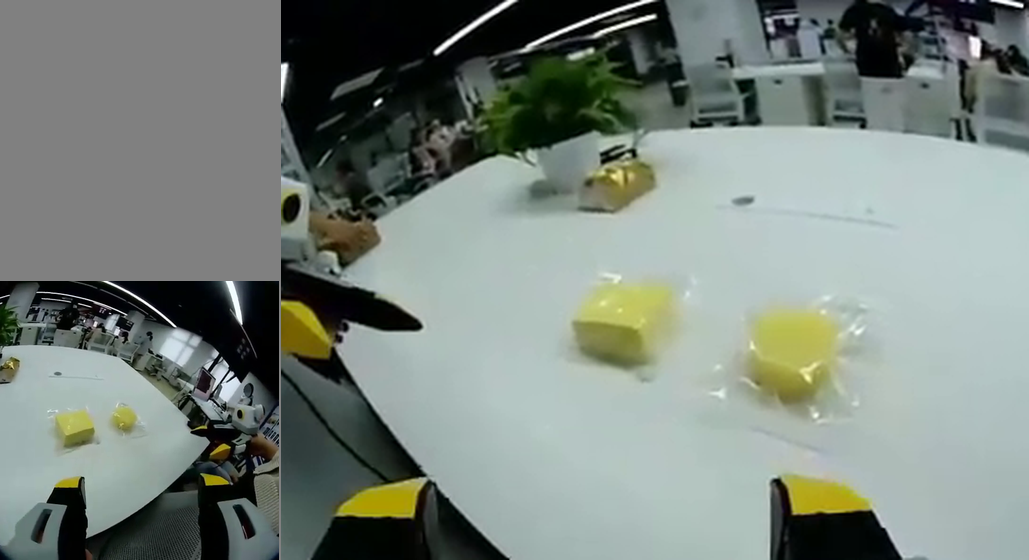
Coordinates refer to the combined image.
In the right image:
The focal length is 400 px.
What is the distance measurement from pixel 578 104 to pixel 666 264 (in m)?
0.495

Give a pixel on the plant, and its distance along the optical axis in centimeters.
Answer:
[563, 100], 79.5 centimeters

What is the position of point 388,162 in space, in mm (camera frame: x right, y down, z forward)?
(-3565, -1697, 4400)

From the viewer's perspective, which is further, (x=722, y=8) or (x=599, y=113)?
(x=722, y=8)

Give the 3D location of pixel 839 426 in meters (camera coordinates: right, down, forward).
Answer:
(0.144, 0.108, 0.268)

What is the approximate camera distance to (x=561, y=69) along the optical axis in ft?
2.574

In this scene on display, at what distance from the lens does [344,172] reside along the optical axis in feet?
13.290

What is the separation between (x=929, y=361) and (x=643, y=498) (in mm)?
275

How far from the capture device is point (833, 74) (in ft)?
8.506

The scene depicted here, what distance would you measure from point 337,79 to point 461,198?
4749 mm

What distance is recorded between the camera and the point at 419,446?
329 mm

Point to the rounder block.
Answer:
(792, 347)

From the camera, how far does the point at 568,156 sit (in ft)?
2.821

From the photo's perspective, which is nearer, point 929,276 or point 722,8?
point 929,276

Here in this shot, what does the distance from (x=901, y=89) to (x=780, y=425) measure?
293.6 centimetres

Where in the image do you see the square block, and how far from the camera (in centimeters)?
(623,319), 37.4 centimeters

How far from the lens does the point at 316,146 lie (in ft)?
12.104

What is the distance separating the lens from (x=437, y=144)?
450.7cm

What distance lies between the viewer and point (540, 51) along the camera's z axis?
15.501ft

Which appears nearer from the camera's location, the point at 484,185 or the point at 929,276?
the point at 929,276

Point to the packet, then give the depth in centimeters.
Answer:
(620,182), 74.5 centimeters
